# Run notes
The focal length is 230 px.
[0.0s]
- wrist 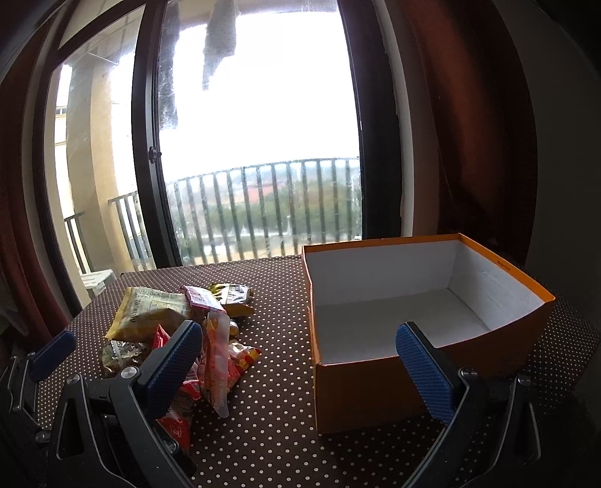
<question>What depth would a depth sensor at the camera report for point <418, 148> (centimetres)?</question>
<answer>Roughly 55.7 cm from the viewpoint.</answer>
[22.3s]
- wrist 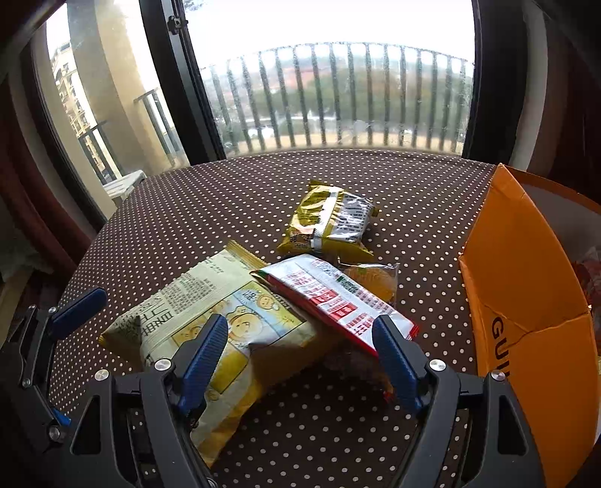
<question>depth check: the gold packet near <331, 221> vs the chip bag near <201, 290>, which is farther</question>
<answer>That's the gold packet.</answer>
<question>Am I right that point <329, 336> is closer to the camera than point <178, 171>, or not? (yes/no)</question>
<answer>Yes.</answer>
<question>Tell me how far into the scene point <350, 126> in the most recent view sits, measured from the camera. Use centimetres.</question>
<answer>Estimated at 51.7 cm.</answer>
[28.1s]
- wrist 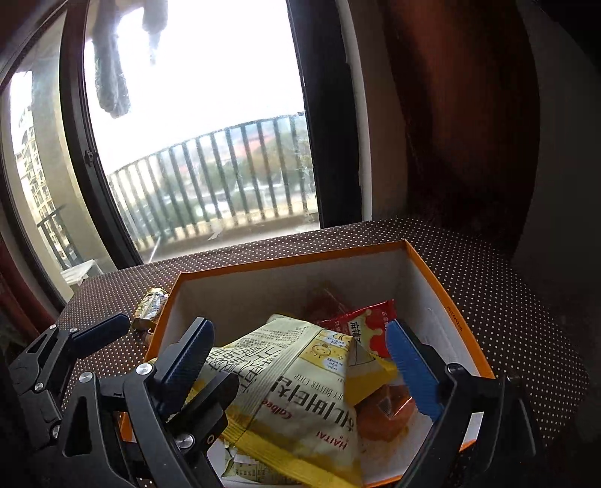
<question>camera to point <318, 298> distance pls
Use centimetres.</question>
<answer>Around 28.8 cm.</answer>
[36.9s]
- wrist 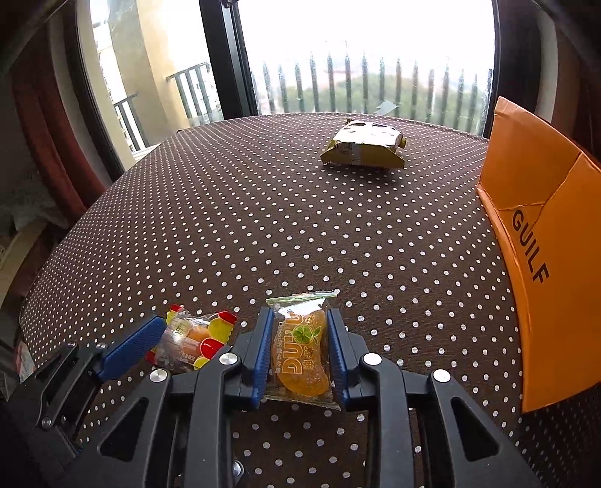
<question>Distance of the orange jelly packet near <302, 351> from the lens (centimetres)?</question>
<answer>10.2 cm or so.</answer>
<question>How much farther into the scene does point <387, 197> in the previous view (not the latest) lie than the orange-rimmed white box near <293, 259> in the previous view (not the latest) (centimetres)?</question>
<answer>About 28.1 cm.</answer>
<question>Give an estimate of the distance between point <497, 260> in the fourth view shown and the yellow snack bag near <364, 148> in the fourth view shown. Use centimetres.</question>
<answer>Approximately 16.7 cm.</answer>
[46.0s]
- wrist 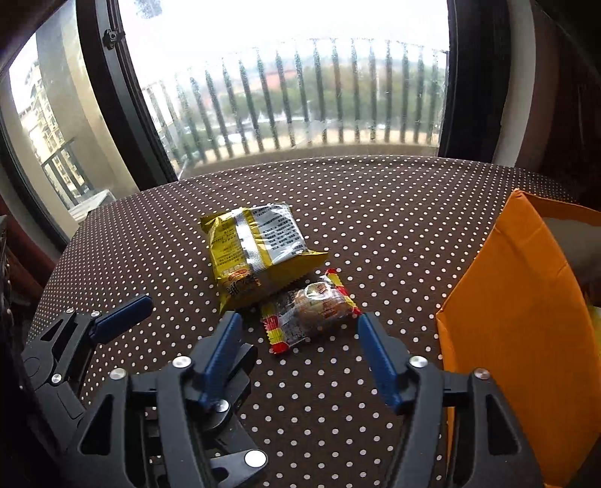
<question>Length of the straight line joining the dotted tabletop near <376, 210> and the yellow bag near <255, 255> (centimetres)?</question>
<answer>It comes to 13.5 cm.</answer>
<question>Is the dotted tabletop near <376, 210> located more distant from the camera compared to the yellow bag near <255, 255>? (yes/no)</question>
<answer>Yes.</answer>
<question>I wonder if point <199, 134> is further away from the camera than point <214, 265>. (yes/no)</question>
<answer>Yes.</answer>
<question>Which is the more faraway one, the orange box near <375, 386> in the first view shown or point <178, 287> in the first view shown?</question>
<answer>Point <178, 287> in the first view shown, by depth.</answer>
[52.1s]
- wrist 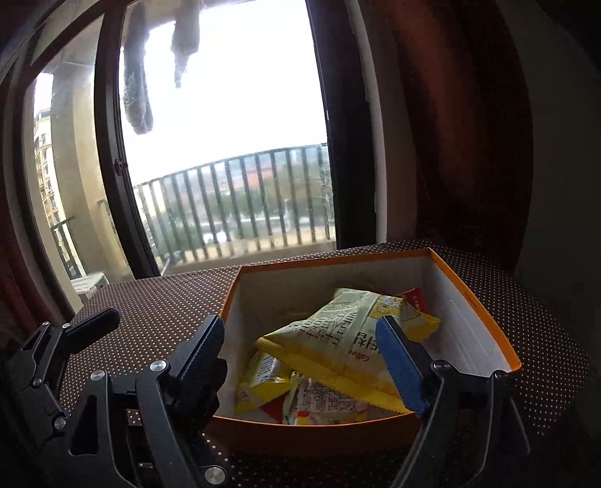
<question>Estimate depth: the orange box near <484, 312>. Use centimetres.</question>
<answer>18.1 cm, roughly.</answer>
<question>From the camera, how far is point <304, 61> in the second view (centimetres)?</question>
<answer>Its depth is about 39.3 cm.</answer>
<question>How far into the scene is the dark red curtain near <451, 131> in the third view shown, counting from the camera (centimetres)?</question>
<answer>Estimated at 30.6 cm.</answer>
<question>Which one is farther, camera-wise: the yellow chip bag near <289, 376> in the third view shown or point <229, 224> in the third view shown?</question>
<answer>Looks like point <229, 224> in the third view shown.</answer>
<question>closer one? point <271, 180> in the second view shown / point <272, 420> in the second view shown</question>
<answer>Point <272, 420> in the second view shown is in front.</answer>
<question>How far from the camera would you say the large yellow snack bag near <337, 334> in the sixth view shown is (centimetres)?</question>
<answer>That's 18.9 cm.</answer>
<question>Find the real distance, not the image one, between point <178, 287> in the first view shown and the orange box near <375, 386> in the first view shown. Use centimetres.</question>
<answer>I'd say 49.8 cm.</answer>
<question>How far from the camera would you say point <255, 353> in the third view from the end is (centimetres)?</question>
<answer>Estimated at 8.4 cm.</answer>
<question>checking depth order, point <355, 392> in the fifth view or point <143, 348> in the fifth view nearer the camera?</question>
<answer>Should be point <355, 392> in the fifth view.</answer>
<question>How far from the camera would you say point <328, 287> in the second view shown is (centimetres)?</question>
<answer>It's roughly 16.8 cm from the lens.</answer>
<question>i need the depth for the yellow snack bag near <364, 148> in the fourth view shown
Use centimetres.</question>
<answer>I'd say 21.5 cm.</answer>
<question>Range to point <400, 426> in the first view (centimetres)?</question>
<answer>The camera is 17.5 cm from point <400, 426> in the first view.</answer>
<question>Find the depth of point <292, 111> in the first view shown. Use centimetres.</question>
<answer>It's roughly 64.8 cm from the lens.</answer>
